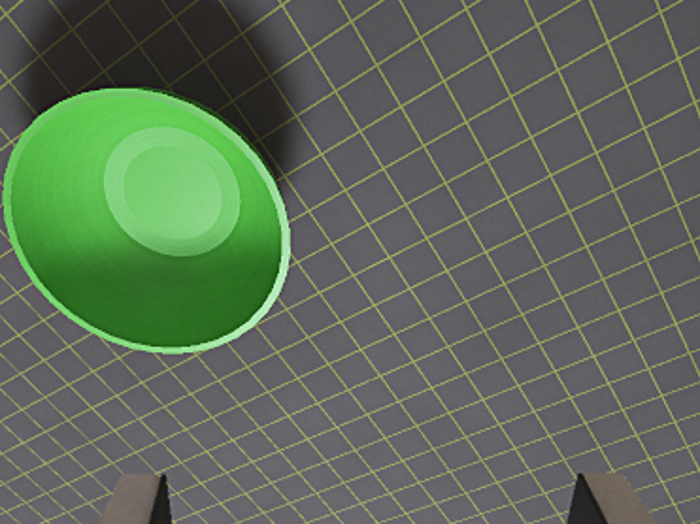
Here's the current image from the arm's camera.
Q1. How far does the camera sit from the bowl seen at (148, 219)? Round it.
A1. roughly 0.31m

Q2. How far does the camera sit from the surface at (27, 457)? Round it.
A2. roughly 0.40m

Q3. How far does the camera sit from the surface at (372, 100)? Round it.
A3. roughly 0.29m

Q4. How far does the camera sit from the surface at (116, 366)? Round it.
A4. roughly 0.36m

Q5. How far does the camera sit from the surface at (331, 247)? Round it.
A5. roughly 0.32m

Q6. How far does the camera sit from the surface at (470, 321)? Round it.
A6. roughly 0.34m

